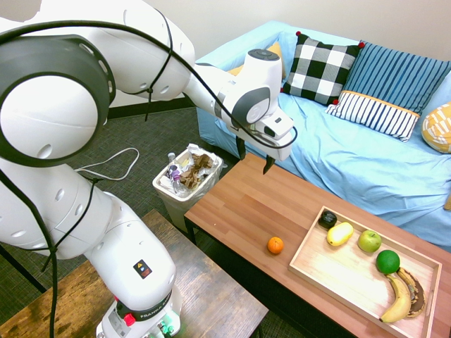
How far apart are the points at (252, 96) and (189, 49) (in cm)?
21.7
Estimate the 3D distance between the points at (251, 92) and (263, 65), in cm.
6.8
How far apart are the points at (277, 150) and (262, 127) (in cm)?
7.6
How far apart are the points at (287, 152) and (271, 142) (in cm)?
4.7
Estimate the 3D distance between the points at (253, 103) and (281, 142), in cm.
15.9
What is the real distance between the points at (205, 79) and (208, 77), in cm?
0.9
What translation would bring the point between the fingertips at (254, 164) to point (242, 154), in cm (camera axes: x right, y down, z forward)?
-3.7, -3.0, -0.3
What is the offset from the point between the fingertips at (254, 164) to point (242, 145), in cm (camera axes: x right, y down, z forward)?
-3.8, -5.6, -2.9
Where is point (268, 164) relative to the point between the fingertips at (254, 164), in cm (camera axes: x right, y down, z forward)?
3.3, 0.1, -6.7
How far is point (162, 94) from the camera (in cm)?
39.9
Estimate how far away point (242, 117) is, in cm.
57.7
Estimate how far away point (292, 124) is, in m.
0.688
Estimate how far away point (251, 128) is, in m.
0.721
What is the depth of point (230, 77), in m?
0.589
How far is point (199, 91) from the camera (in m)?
0.608
